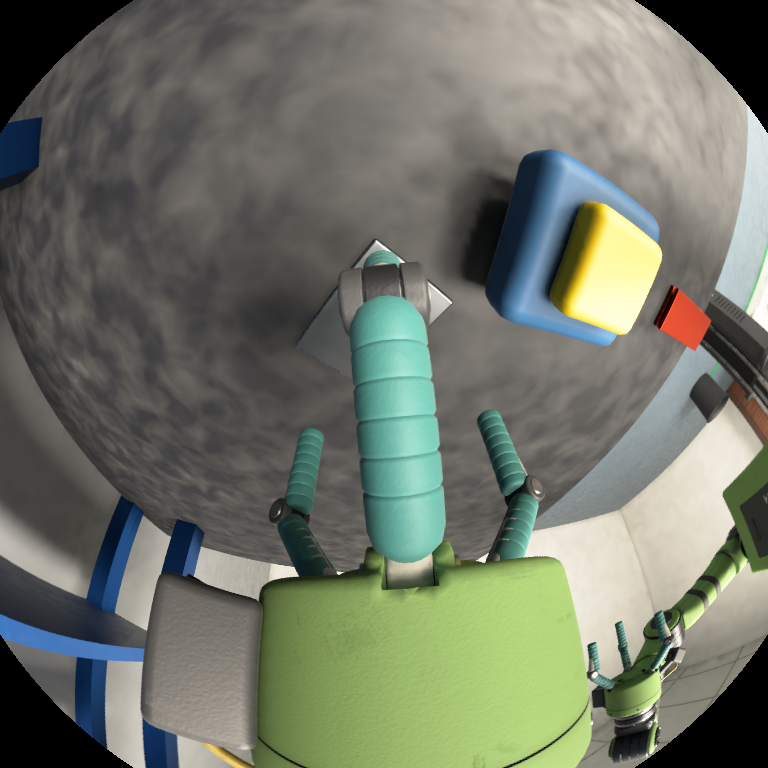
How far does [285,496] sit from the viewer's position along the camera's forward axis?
4.73 inches

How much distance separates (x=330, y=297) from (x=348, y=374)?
2.61 inches

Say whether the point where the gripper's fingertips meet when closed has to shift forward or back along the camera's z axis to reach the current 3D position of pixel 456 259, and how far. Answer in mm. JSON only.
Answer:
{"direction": "forward", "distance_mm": 33}

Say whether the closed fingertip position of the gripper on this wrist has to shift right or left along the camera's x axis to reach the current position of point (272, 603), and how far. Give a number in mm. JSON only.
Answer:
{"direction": "left", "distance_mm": 27}

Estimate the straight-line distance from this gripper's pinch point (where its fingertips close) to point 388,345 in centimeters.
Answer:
9.1

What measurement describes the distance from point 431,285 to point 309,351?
0.102 m

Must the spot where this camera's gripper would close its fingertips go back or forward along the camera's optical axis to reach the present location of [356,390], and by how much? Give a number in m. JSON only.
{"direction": "back", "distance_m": 0.088}

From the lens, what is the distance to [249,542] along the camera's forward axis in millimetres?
551

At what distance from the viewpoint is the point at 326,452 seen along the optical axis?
294 mm

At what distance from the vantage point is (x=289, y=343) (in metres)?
0.204

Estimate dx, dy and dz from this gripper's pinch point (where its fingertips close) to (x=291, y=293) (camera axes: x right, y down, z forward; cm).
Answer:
(-7.0, -6.4, 4.5)

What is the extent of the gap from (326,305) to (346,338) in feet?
0.096

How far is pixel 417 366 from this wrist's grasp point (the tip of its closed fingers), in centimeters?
9.0

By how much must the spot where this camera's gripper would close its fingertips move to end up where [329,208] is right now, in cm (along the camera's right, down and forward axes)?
(-3.9, -10.8, 1.0)

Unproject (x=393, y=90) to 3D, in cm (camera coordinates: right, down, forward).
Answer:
(0.5, -16.7, 9.3)

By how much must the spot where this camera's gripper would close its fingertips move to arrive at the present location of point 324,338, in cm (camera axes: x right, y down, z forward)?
(-4.9, -3.4, 6.4)

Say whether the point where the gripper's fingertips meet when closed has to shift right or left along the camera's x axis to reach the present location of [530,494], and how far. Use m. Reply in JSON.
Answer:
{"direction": "right", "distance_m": 0.059}

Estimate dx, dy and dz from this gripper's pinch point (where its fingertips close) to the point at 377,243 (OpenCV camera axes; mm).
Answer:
(-10, -87, 22)

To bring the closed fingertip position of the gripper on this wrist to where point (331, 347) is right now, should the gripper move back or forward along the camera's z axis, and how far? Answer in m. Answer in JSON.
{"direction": "forward", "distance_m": 0.070}

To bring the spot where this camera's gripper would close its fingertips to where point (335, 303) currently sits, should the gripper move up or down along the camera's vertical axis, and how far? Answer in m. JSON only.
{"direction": "up", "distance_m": 0.055}
